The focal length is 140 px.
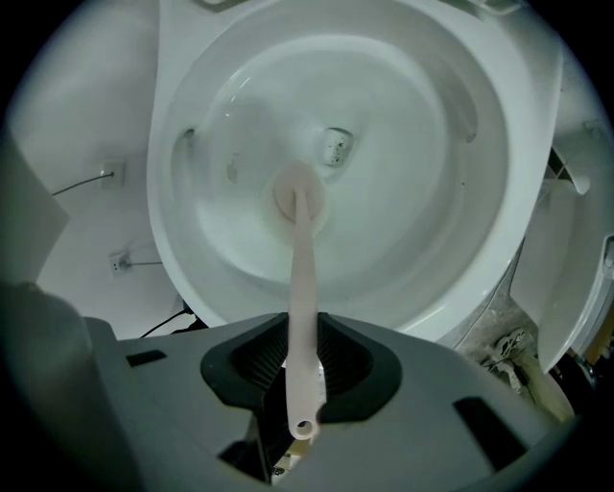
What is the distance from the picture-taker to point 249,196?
0.683 feet

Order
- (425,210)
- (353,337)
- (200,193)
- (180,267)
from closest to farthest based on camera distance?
(353,337), (425,210), (180,267), (200,193)

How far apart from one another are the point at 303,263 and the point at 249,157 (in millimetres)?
188

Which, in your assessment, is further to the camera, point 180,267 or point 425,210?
point 180,267

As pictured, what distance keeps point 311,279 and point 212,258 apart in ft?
0.481

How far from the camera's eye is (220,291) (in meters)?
0.159

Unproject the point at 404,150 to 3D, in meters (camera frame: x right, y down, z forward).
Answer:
(0.114, -0.108, 0.130)

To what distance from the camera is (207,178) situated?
0.583 ft

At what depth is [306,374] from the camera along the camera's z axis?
0.090m

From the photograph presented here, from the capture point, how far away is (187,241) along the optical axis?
0.157 m

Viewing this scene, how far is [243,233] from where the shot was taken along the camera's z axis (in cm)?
20.2

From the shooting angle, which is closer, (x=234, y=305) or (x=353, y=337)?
(x=353, y=337)

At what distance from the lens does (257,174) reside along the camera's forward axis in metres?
0.210

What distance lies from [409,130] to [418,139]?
19mm

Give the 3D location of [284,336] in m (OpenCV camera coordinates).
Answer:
(-0.015, 0.066, 0.093)

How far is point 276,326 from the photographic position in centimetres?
8.4

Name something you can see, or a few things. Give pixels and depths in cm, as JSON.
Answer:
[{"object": "pale pink toilet brush", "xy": [299, 280], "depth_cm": 11.9}]

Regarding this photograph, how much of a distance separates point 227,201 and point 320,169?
191 mm
